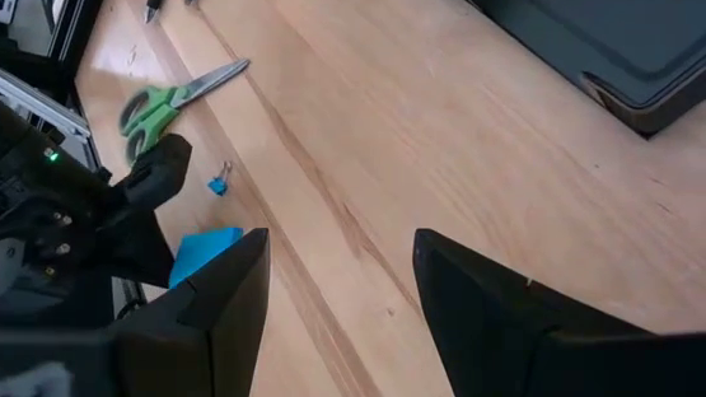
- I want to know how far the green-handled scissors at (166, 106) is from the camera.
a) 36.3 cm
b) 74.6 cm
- a) 36.3 cm
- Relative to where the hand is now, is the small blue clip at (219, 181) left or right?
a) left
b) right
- a) left
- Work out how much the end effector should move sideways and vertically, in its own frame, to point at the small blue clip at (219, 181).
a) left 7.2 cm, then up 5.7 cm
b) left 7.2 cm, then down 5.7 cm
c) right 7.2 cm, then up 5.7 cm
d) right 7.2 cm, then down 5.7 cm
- b) left 7.2 cm, then down 5.7 cm
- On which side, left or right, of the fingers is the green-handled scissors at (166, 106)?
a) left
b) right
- a) left
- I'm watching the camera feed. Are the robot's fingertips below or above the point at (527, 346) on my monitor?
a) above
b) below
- a) above
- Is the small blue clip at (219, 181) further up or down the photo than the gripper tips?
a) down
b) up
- b) up
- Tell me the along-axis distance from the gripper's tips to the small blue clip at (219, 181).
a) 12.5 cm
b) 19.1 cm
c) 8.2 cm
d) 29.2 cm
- b) 19.1 cm
